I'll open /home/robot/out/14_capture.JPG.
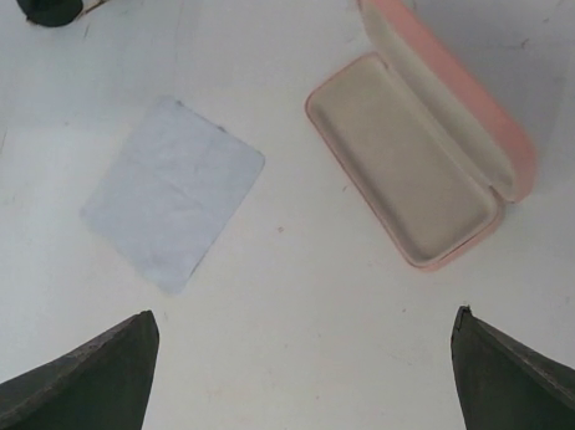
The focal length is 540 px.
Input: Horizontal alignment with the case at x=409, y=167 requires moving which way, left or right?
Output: Right.
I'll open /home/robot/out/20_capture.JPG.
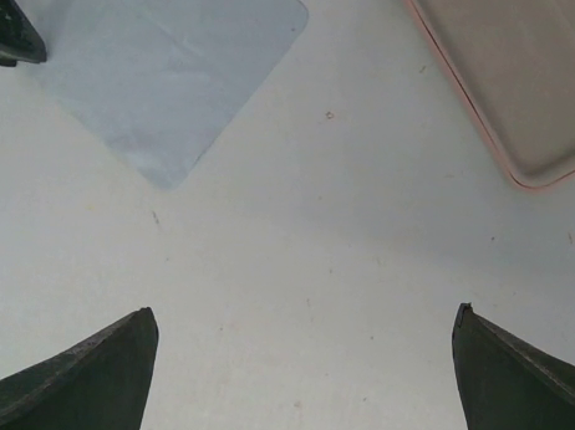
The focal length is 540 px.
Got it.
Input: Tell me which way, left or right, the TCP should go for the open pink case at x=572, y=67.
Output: Right.
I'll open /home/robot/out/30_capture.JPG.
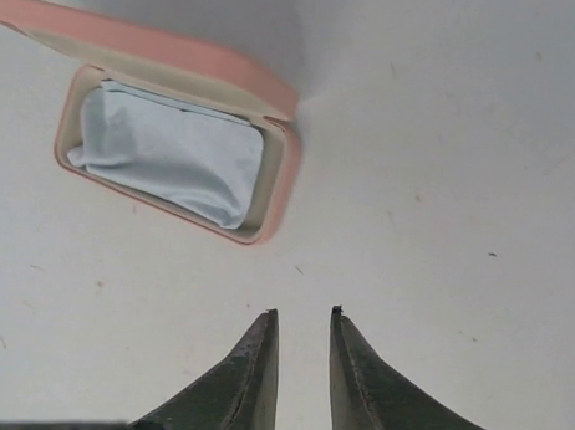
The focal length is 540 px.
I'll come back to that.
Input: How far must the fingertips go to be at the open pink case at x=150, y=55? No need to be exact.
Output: 0.15 m.
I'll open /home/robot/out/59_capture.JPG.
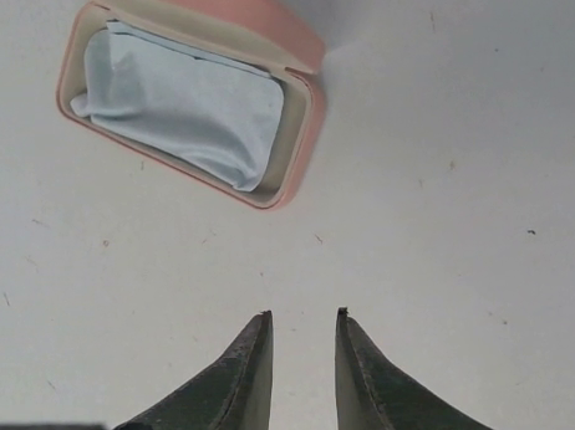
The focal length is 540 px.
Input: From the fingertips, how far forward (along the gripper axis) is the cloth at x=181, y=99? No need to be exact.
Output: 0.18 m.
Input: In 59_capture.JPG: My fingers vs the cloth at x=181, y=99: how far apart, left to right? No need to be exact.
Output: 0.07 m left.
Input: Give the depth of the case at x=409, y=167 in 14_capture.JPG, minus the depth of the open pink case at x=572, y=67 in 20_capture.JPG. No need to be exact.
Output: 0.09 m.
